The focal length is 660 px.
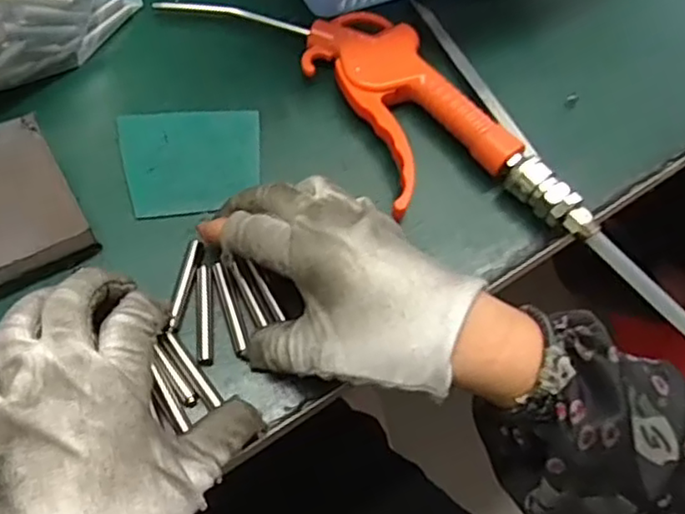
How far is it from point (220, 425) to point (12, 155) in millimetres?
175

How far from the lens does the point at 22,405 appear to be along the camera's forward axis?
24.8cm

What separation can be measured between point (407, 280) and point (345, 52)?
0.171 m

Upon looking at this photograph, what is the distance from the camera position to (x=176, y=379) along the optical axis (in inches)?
11.68

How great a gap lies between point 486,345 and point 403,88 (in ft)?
0.565

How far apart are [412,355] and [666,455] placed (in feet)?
0.321

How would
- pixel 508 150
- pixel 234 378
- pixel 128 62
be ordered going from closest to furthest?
pixel 234 378 → pixel 508 150 → pixel 128 62

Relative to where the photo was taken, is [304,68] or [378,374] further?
[304,68]

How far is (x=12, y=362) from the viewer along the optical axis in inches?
10.06

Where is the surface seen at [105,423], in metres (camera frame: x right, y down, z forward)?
(-0.091, 0.063, 0.247)

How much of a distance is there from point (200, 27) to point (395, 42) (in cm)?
12.3

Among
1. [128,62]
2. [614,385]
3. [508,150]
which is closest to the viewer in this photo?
[614,385]

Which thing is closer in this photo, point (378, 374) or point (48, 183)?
point (378, 374)

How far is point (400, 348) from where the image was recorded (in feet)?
0.854

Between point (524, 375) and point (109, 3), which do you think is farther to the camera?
point (109, 3)

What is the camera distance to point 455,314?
0.259 m

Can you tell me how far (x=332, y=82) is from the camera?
38.4 centimetres

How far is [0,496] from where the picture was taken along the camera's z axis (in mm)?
238

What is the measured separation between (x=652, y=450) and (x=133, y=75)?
0.332 metres

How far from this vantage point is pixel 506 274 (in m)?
0.345

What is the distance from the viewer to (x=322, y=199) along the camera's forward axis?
0.299 m

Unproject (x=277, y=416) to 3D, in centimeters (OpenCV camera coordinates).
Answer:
(-3.1, 7.2, 30.1)

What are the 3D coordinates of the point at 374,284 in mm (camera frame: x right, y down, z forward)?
(12, 11, 264)
